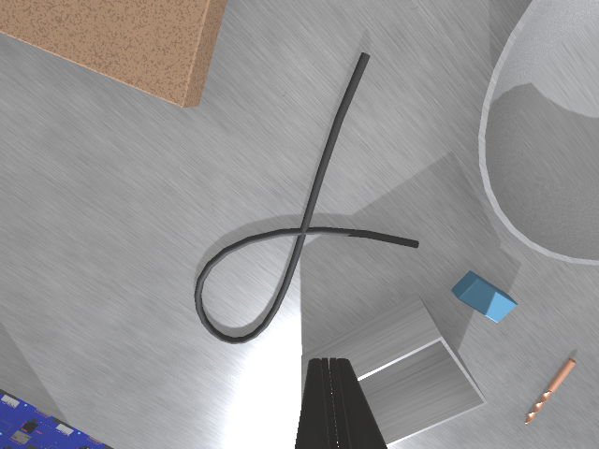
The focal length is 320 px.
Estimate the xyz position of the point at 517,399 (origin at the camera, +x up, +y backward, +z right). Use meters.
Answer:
(-0.145, -0.262, 0.180)

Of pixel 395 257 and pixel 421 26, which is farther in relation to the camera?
pixel 395 257

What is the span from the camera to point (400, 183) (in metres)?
0.19

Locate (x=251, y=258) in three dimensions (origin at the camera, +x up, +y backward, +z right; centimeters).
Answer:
(-2.3, -21.5, -3.3)

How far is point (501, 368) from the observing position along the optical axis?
249 mm

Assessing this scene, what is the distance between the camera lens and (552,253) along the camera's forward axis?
17.2cm

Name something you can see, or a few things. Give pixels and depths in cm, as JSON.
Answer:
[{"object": "block", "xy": [484, 296], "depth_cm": 20.9}, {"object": "tray", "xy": [410, 381], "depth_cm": 24.6}]

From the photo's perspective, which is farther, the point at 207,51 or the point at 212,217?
the point at 212,217

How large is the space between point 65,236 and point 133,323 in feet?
0.26

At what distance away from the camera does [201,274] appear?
0.21 m

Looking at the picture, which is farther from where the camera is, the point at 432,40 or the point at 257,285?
the point at 257,285

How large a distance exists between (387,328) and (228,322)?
0.374 ft

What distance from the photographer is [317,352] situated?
0.24 meters

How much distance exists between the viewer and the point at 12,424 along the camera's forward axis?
5.220ft

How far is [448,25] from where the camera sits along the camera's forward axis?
0.531 feet

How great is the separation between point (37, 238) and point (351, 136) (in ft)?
0.70

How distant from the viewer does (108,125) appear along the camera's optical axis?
183 mm

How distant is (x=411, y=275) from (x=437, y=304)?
3.2 cm
